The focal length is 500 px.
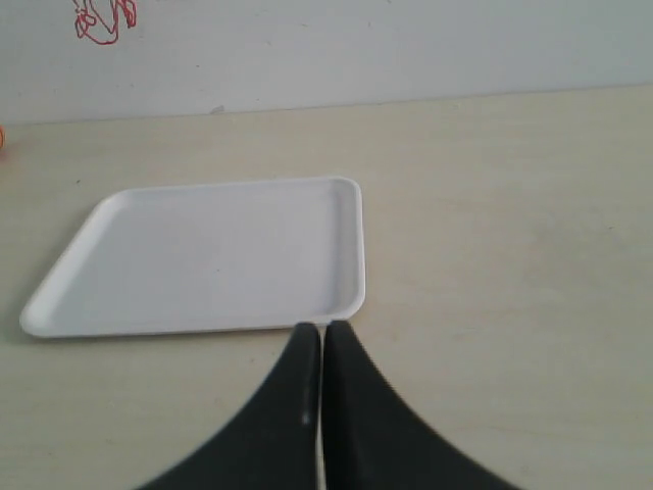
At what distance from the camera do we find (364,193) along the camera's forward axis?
49.1 centimetres

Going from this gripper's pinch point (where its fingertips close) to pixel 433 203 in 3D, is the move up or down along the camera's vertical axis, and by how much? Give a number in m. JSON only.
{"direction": "up", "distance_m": 0.051}

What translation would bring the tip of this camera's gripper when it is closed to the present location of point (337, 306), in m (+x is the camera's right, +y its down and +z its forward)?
(0.009, 0.029, 0.247)

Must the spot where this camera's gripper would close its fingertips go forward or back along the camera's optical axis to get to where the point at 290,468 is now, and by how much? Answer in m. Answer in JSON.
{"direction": "back", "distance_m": 0.058}

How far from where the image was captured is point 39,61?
2.194ft

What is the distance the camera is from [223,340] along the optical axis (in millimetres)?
357

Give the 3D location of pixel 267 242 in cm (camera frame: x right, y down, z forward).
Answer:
(-5.0, 1.6, 44.1)

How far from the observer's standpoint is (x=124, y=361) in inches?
13.81

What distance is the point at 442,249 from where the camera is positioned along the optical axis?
41.0cm

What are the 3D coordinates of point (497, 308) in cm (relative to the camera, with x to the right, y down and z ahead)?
(12.1, 5.9, 35.4)

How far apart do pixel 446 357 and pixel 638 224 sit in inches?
8.38

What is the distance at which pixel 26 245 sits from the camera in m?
0.48

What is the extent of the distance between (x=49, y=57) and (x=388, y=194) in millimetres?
495

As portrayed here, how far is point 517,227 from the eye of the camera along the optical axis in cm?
42.4

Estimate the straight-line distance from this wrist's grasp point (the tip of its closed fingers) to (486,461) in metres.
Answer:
0.20

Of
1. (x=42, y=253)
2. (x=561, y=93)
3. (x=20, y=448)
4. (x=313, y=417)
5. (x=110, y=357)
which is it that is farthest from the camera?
(x=561, y=93)

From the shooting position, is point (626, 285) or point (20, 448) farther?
point (626, 285)

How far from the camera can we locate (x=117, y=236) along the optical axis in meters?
0.47

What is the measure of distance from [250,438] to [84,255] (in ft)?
1.41

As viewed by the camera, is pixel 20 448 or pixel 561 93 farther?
pixel 561 93

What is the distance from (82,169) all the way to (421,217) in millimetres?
404

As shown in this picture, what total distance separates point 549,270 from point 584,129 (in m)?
0.25

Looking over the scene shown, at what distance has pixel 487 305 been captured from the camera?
35.7 cm

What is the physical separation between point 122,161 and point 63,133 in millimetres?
153

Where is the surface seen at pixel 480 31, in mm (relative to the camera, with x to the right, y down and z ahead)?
(184, -230, 604)

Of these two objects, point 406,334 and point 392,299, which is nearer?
point 406,334

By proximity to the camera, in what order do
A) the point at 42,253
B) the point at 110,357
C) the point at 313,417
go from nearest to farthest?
the point at 313,417, the point at 110,357, the point at 42,253
